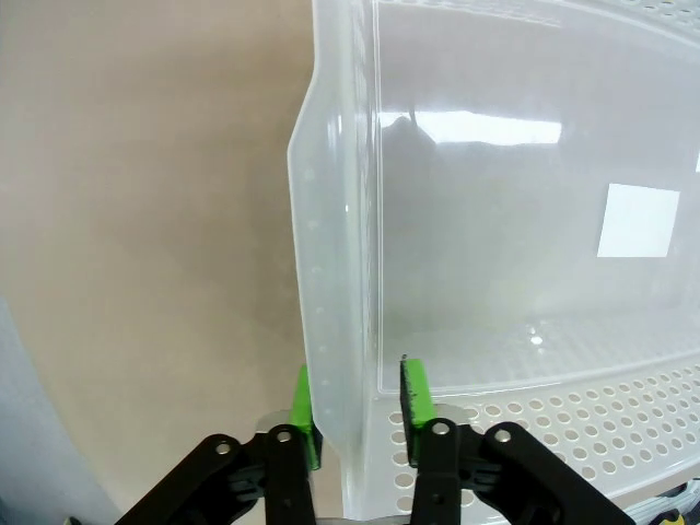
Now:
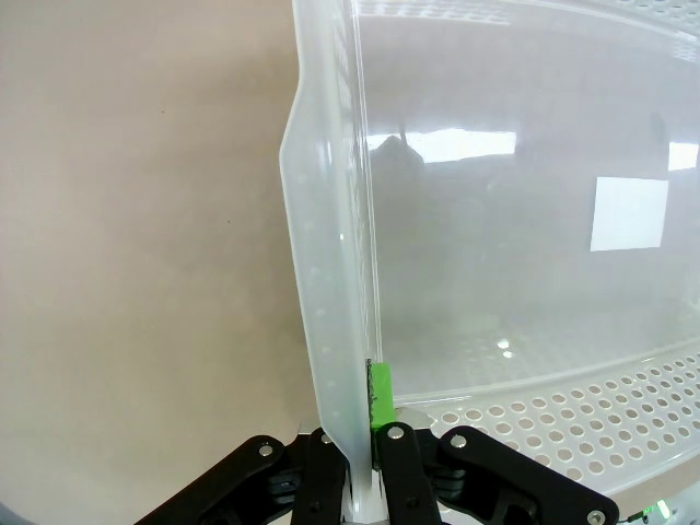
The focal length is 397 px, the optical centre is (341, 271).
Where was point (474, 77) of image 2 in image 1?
out of view
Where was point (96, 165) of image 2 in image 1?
[624, 114]
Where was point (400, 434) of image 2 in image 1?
on the gripper
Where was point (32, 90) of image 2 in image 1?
[576, 19]
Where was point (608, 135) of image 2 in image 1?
out of view
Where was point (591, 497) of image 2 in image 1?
on the gripper
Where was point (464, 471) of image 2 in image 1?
on the gripper
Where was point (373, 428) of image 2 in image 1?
on the gripper
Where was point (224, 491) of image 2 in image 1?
on the gripper
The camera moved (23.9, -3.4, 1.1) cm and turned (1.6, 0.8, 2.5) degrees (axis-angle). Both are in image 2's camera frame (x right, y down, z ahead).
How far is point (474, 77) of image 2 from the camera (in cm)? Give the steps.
Same point in image 1: out of view, so can't triangulate
Depth by eye ≈ 14.8 cm
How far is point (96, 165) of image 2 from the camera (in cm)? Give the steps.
Same point in image 1: (624, 114)
Lens distortion: too large to triangulate
Depth by eye ≈ 14.3 cm
